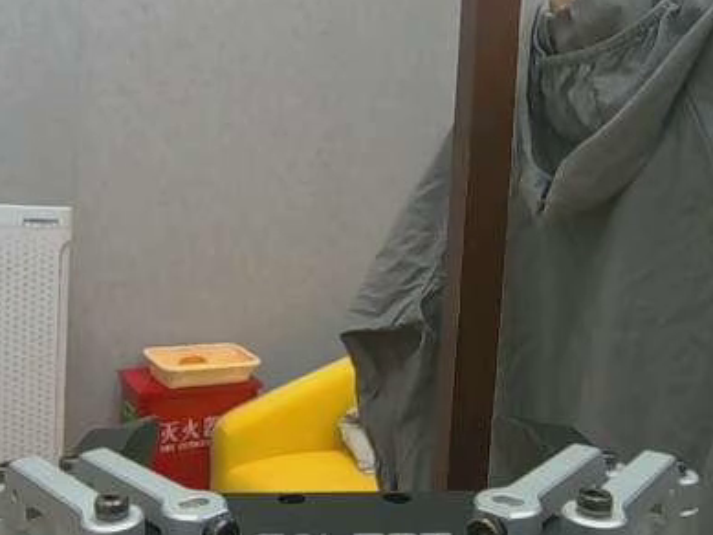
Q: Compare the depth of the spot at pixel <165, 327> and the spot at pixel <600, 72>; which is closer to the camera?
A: the spot at pixel <600, 72>
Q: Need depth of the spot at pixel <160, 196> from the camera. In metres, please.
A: 1.91 m
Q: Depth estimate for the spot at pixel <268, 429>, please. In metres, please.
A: 1.83 m
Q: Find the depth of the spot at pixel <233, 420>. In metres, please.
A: 1.79 m
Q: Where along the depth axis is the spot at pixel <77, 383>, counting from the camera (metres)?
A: 1.83 m
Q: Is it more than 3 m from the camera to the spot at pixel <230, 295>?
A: no
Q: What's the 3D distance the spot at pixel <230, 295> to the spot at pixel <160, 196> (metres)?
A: 0.35 m
